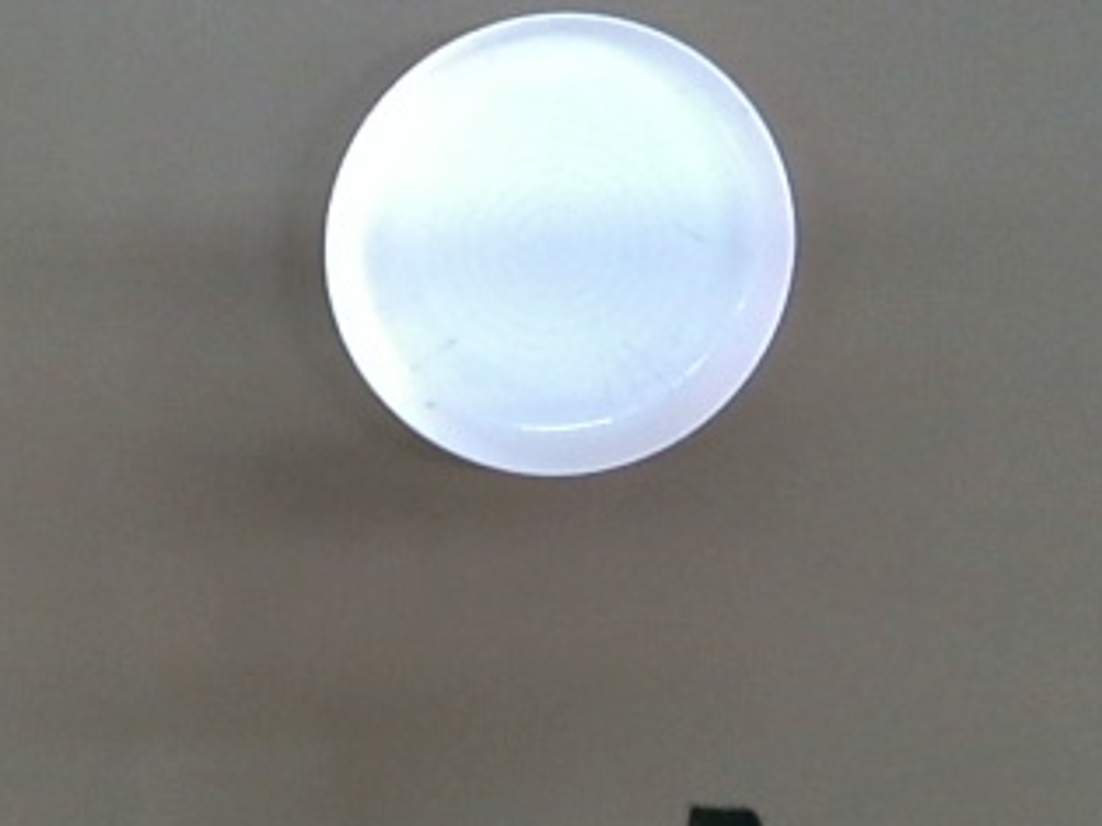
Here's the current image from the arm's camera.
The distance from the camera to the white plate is 543 millimetres.
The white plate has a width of 184 millimetres.
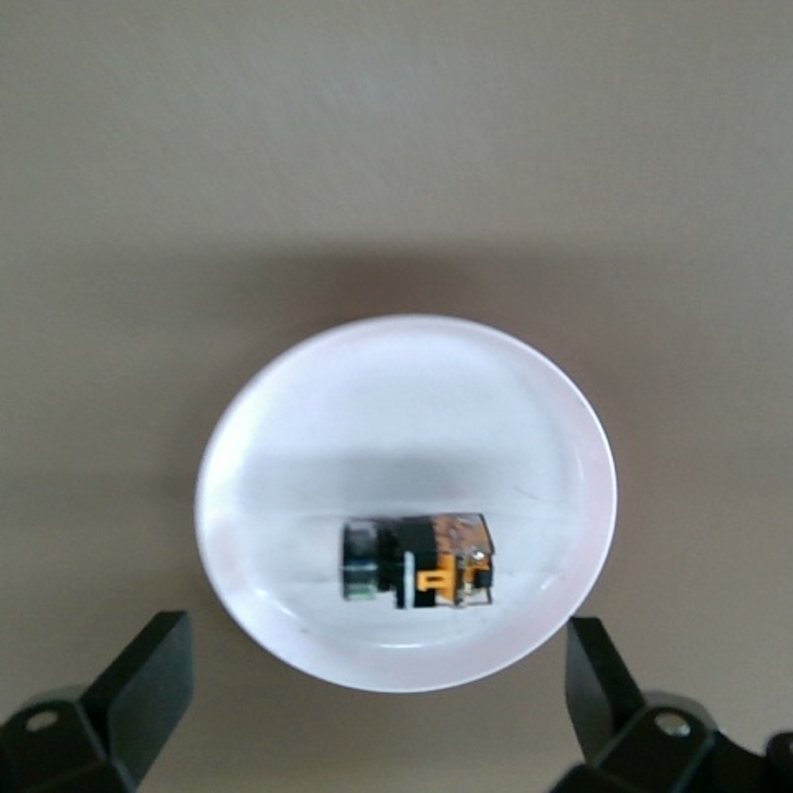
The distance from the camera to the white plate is 281 millimetres.
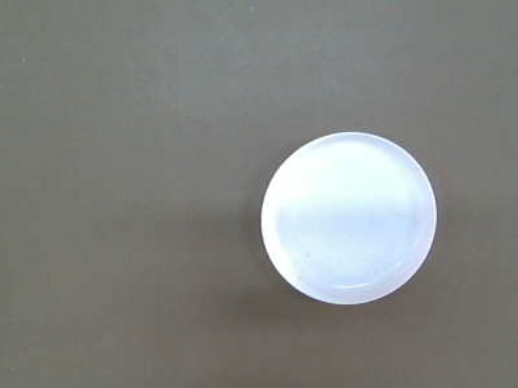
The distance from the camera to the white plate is 545 millimetres.
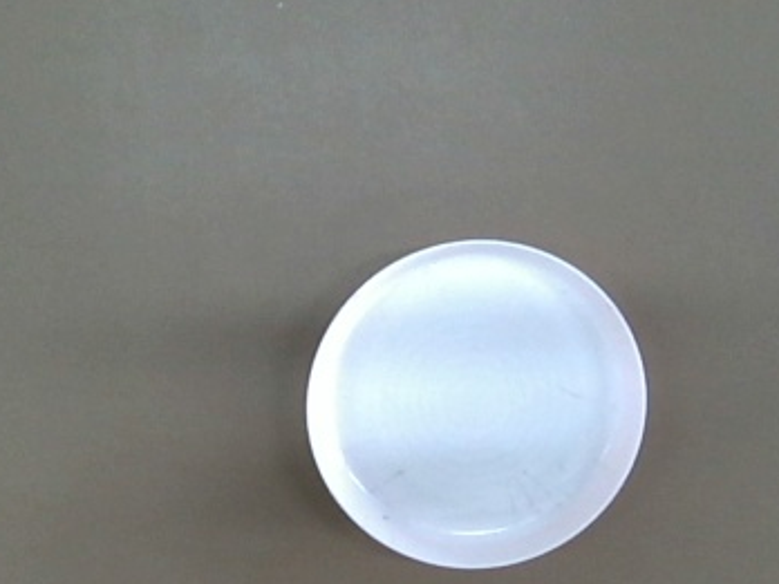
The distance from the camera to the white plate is 485 millimetres.
